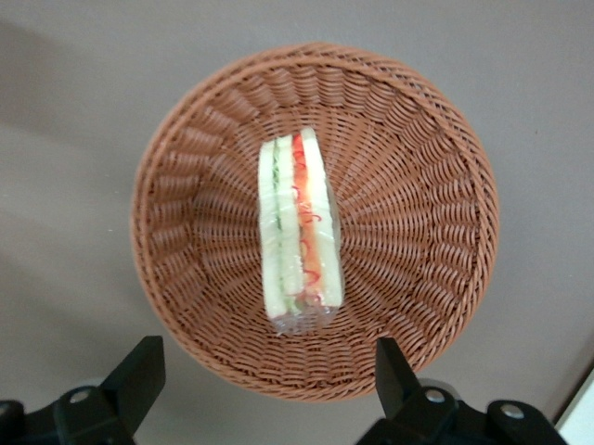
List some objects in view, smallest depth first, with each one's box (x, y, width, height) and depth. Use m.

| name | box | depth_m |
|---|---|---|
| wrapped sandwich | [258, 128, 85, 206] | 0.221 |
| brown wicker basket | [132, 44, 366, 357] | 0.315 |

